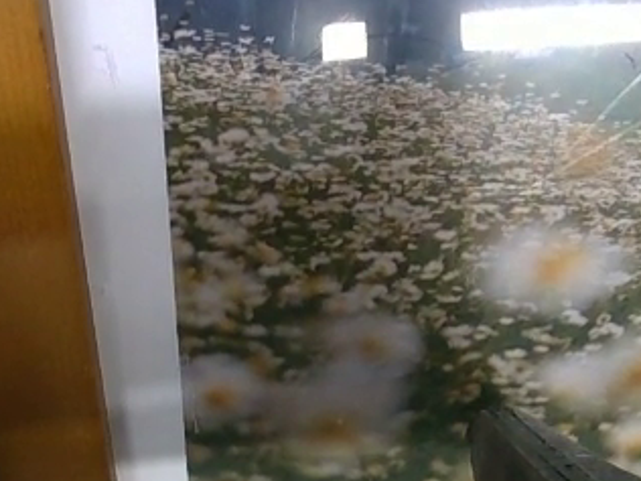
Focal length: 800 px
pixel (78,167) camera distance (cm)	11.9
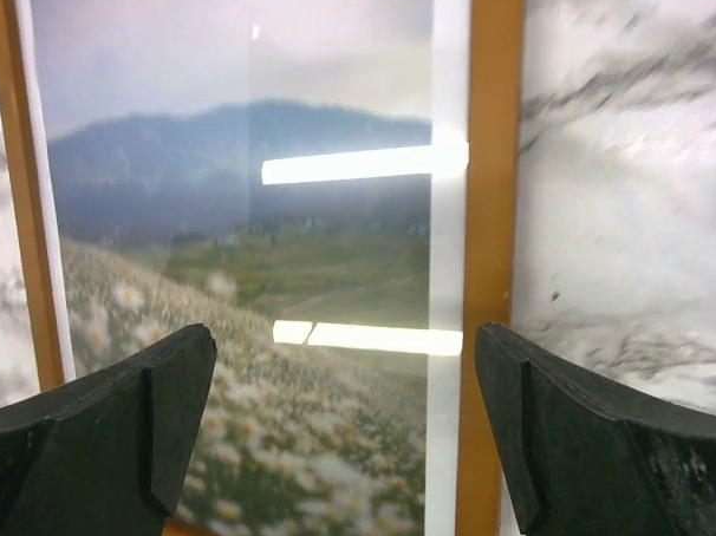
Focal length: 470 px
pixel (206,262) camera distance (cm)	28.0
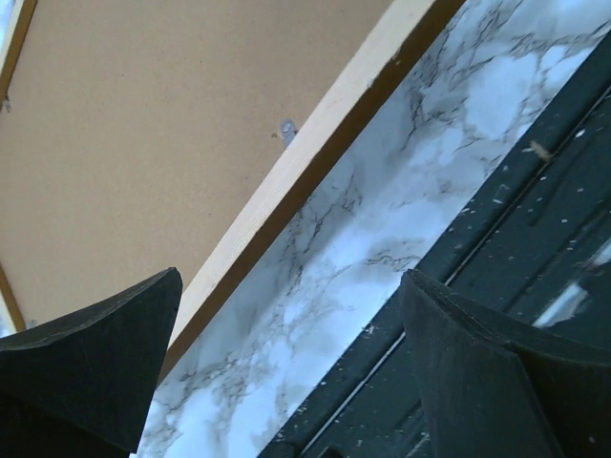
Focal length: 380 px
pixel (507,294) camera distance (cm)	26.8
